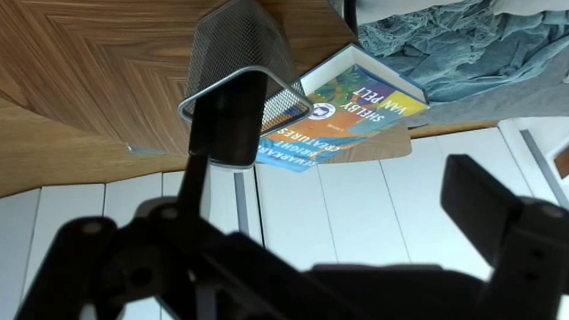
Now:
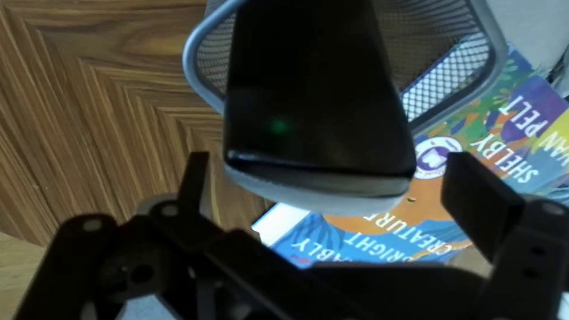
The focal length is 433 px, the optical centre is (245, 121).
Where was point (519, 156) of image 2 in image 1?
[370, 110]
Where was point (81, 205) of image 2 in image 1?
[124, 118]
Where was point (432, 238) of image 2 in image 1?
[327, 144]
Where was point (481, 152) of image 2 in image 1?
[346, 109]
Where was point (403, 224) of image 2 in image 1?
[307, 137]
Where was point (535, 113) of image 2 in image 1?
[375, 93]
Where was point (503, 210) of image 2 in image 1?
on the gripper
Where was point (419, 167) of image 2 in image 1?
[313, 114]
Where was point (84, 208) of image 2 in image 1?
[126, 119]
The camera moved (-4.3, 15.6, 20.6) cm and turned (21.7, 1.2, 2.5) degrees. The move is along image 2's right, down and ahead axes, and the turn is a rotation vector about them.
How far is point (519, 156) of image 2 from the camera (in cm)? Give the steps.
In image 1: (370, 110)
Lens distortion: small
Corrected for the turn = (370, 110) rotated by (-21.7, -1.2, -2.5) degrees = (371, 274)
Parallax in x = 371 - 519 = -148 px
Pixels from centre = 371 - 245 = 126 px
Depth = (focal length · move right - pixels from centre · move ahead) / parallax = (433 · (-4.3) - 126 · 20.6) / (-148) = (-1861.9 - 2595.6) / (-148) = -4457.5 / (-148) = 30.1 cm
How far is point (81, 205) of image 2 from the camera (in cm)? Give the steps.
In image 1: (124, 118)
Lens distortion: small
Corrected for the turn = (124, 118) rotated by (-21.7, -1.2, -2.5) degrees = (108, 297)
Parallax in y = 297 - 205 = 92 px
Pixels from centre = 297 - 121 = 176 px
Depth = (focal length · move down - pixels from centre · move ahead) / parallax = (433 · 15.6 - 176 · 20.6) / 92 = (6754.8 - 3625.6) / 92 = 3129.2 / 92 = 34.0 cm
